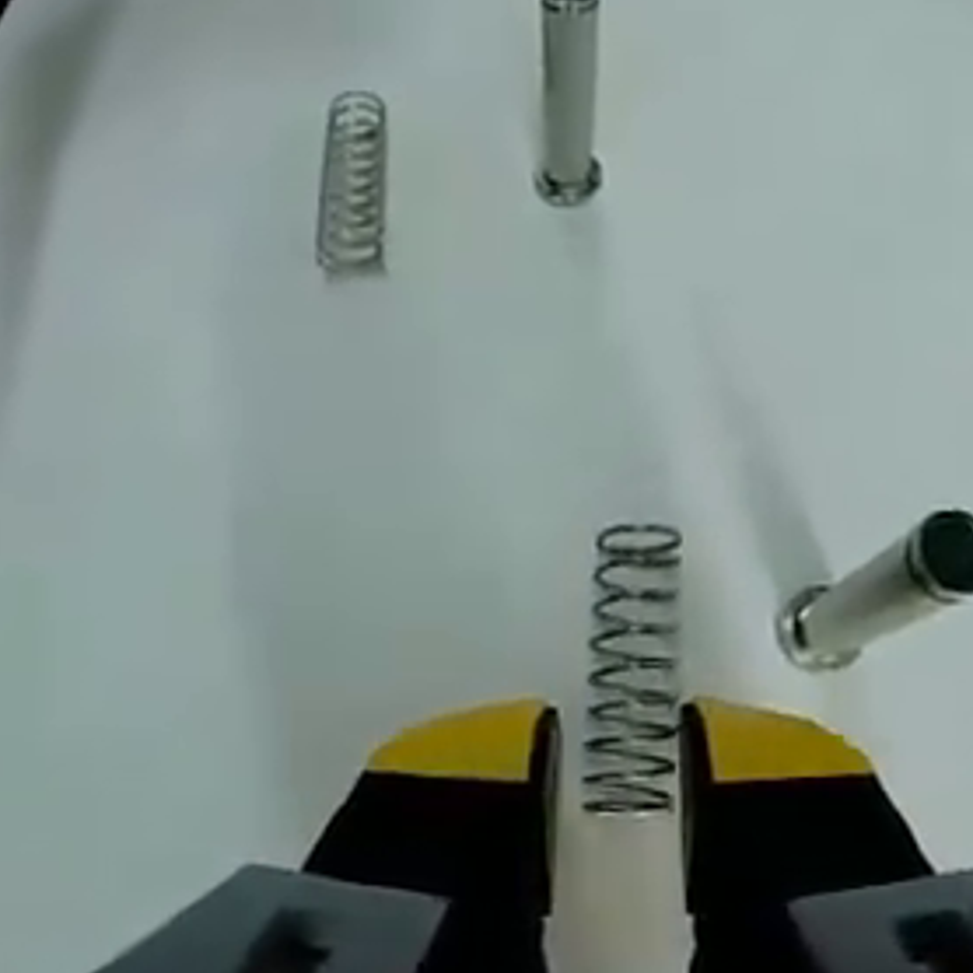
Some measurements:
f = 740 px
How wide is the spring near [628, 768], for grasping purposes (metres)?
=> 0.015 metres
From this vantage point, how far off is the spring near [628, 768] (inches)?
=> 4.6 inches
